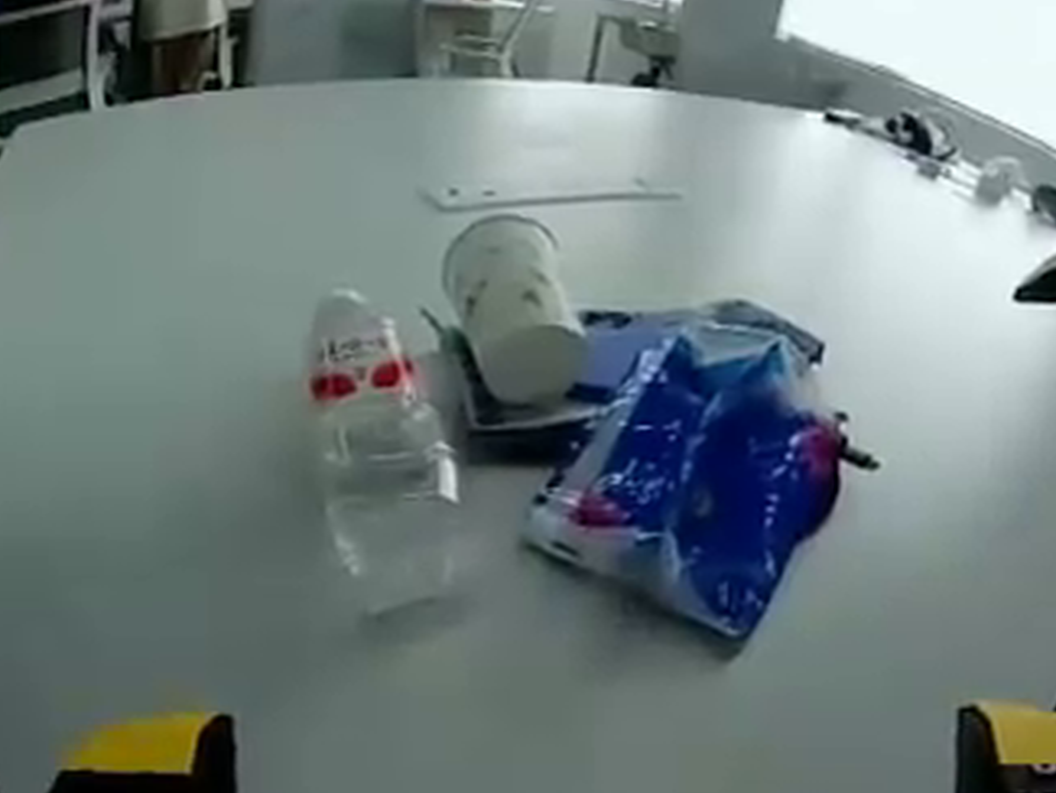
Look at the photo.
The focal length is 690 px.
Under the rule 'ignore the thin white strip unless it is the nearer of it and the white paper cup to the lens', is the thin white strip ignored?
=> Yes.
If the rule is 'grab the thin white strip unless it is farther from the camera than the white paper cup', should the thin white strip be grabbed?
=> No.
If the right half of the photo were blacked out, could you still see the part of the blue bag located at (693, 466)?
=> No.
